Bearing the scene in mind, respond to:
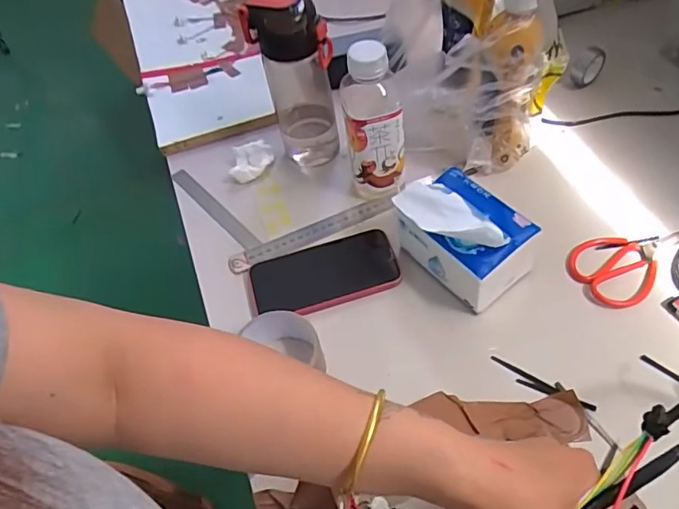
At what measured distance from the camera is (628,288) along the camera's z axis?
21.23 inches

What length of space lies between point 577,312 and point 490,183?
207mm

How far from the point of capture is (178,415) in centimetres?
29.7

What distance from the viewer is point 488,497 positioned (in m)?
0.277

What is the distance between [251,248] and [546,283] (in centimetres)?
33.6

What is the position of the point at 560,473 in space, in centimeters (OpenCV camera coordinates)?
(12.9, 12.8, 29.2)

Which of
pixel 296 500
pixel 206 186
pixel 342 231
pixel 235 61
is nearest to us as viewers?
pixel 296 500

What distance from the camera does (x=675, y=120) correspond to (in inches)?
27.44

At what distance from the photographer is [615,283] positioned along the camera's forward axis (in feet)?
1.790

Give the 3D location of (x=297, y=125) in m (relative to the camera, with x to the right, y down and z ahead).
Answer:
(-0.053, -0.167, 0.701)

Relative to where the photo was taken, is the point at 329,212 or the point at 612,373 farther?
the point at 329,212

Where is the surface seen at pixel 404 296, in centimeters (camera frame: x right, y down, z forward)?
(7.2, 4.7, 57.1)

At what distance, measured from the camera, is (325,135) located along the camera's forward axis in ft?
2.270

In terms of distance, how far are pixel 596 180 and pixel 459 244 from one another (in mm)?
301

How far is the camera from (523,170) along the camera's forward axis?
2.117ft

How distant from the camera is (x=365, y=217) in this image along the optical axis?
2.116 feet

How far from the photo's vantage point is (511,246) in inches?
19.68

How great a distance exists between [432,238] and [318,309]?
14.7 cm

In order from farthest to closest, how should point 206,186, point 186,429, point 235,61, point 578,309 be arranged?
point 235,61
point 206,186
point 578,309
point 186,429

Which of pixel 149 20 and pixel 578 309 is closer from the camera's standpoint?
pixel 578 309

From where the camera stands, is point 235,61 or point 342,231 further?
point 235,61

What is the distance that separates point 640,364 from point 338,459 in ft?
1.165

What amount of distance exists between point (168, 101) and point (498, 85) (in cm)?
48.7
